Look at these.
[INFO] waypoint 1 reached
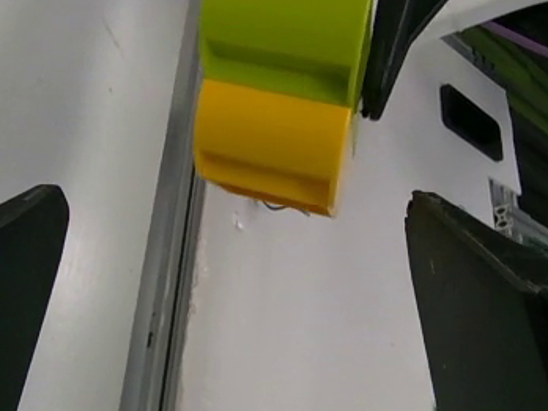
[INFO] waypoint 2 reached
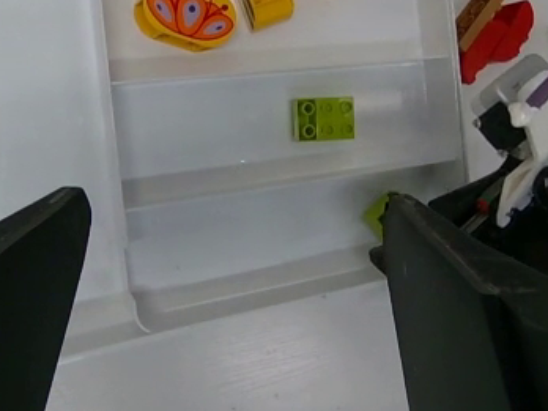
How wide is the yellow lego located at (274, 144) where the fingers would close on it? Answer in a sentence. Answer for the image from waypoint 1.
The yellow lego located at (274, 144) has a width of 3.0 centimetres.
